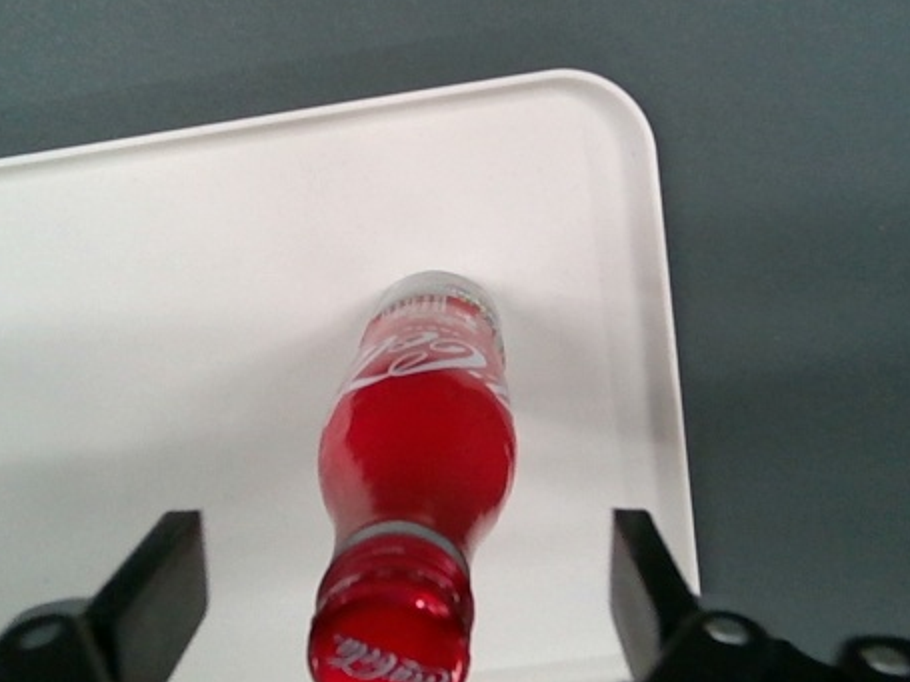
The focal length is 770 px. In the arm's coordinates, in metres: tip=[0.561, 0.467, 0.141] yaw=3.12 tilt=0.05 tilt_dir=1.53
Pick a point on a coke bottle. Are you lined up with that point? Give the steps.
Coke bottle: pixel (415, 467)
Where the gripper would land: (398, 531)
Gap right in the picture ≈ 0.003 m
Gap up in the picture ≈ 0.007 m
Picture right, in the arm's axes = (cos(yaw), sin(yaw)) = (cos(3.12), sin(3.12)) = (-1.000, 0.022)
Picture up, in the arm's axes = (-sin(yaw), cos(yaw)) = (-0.022, -1.000)
Move = gap right * picture right + gap up * picture up = 0.003 * (-1.000, 0.022) + 0.007 * (-0.022, -1.000) = (-0.003, -0.007) m
New position = tip + move = (0.561, 0.467) + (-0.003, -0.007) = (0.558, 0.460) m
Distance to move = sqrt((-0.003)^2 + (-0.007)^2) = 0.008 m
Lined up (within 0.02 m)? 0.008 < 0.02, so yes
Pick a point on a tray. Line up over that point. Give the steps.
Tray: pixel (99, 367)
Where the gripper would land: (398, 531)
Gap right in the picture ≈ -0.133 m
Gap up in the picture ≈ -0.014 m, ignoring height (the point only appears above the landing spot because of the viewpoint)
Picture right, in the arm's axes = (cos(yaw), sin(yaw)) = (cos(3.12), sin(3.12)) = (-1.000, 0.022)
Picture up, in the arm's axes = (-sin(yaw), cos(yaw)) = (-0.022, -1.000)
Move = gap right * picture right + gap up * picture up = -0.133 * (-1.000, 0.022) + (-0.014) * (-0.022, -1.000) = (0.133, 0.011) m
New position = tip + move = (0.561, 0.467) + (0.133, 0.011) = (0.694, 0.478) m
Distance to move = sqrt(0.133^2 + 0.011^2) = 0.133 m
Lined up before the move (within 0.02 m)? 0.133 >= 0.02, so no
